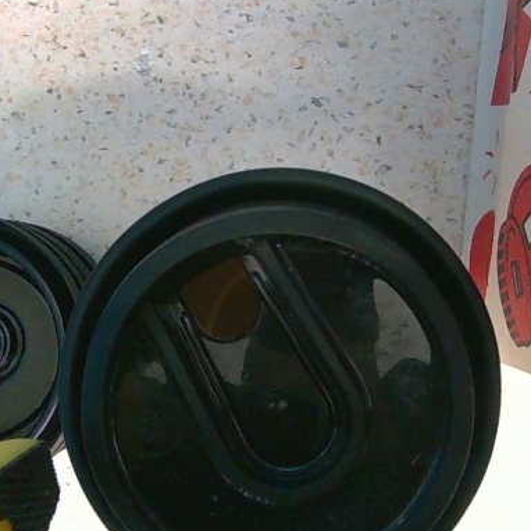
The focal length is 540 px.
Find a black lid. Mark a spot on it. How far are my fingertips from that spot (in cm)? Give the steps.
Where the fingertips would meet: pixel (295, 470), depth ~ 9.3 cm
Black lid: pixel (280, 376), depth ~ 9.9 cm
Forward = object depth - fingertip depth = 9.9 - 9.3 = 0.6 cm
Right of the fingertips ~ -0.3 cm
Down from the fingertips ~ -1.5 cm
Distance = sqrt(forward**2 + right**2 + down**2) = sqrt(0.6**2 + (-0.3)**2 + (-1.5)**2) = 1.6 cm
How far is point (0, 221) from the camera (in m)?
0.165
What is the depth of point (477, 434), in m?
0.101
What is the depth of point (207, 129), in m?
0.220
